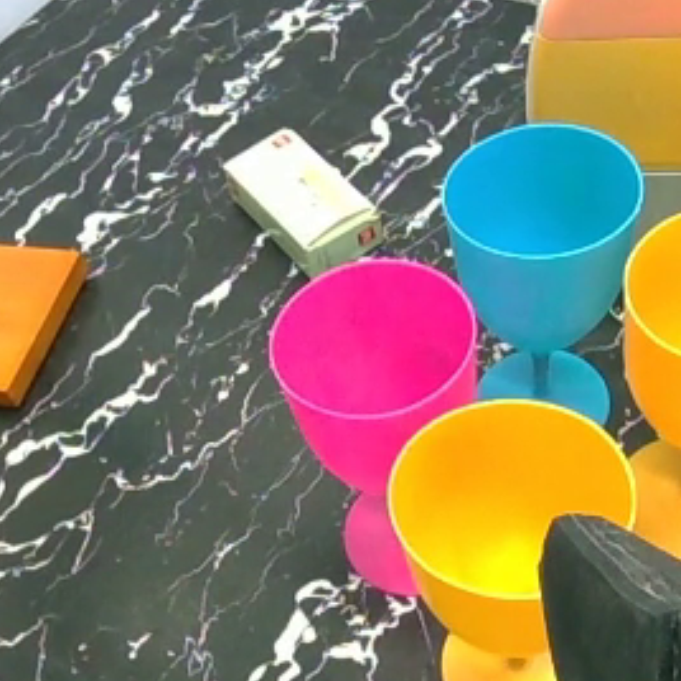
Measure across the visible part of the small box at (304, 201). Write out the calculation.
Physical span ≈ 6.0 cm
Edges: (271, 235), (336, 170)
Apparent span = √((336 - 271)² + (235 - 170)²) = 92 px
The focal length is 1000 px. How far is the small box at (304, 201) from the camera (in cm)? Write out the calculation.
Depth = focal length × physical span / apparent span = 1000 × 6.0 / 92 = 65.2 cm
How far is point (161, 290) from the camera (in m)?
0.675
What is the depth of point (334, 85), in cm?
76.5
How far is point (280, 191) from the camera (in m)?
0.655
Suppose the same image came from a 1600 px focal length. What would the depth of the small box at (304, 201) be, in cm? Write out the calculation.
Depth = focal length × physical span / apparent span = 1600 × 6.0 / 92 = 104.3 cm
